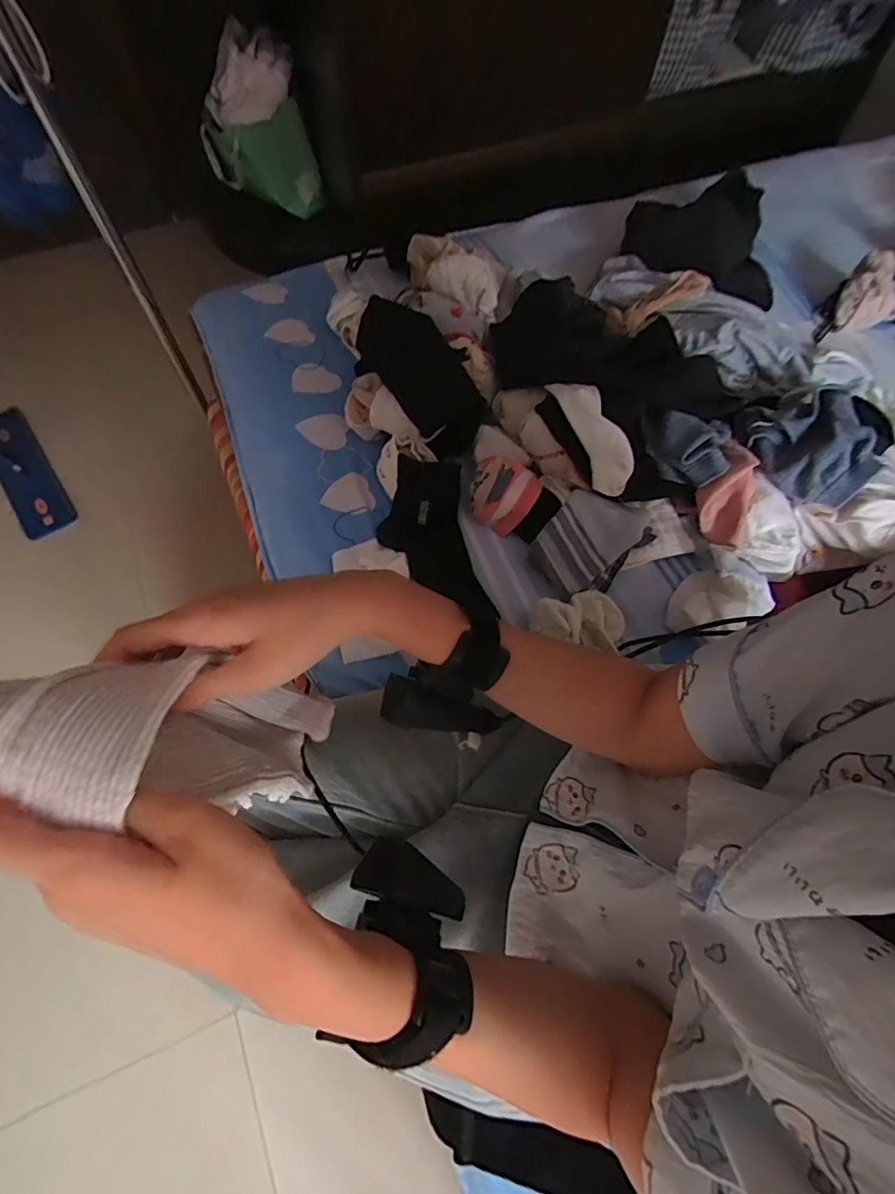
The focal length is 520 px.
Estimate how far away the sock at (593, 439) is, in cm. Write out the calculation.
Edge pixels: (565, 384), (618, 497)
Actual span ≈ 13.1 cm
Span in pixels = √((618 − 565)² + (497 − 384)²) = 125 px
Depth = focal length × actual span ÷ span in pixels = 520 × 13.1 ÷ 125 = 54.5 cm
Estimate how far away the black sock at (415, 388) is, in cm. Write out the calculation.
Edge pixels: (364, 309), (475, 435)
Actual span ≈ 19.8 cm
Span in pixels = √((475 − 364)² + (435 − 309)²) = 168 px
Depth = focal length × actual span ÷ span in pixels = 520 × 19.8 ÷ 168 = 61.3 cm
